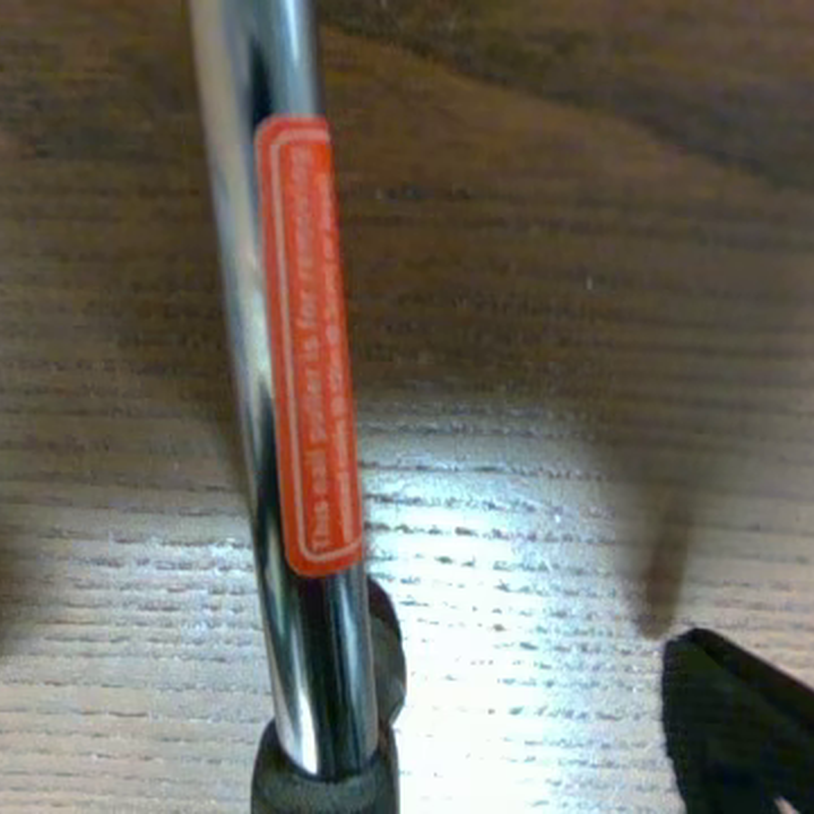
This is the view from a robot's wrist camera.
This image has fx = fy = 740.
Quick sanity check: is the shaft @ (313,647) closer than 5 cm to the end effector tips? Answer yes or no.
yes

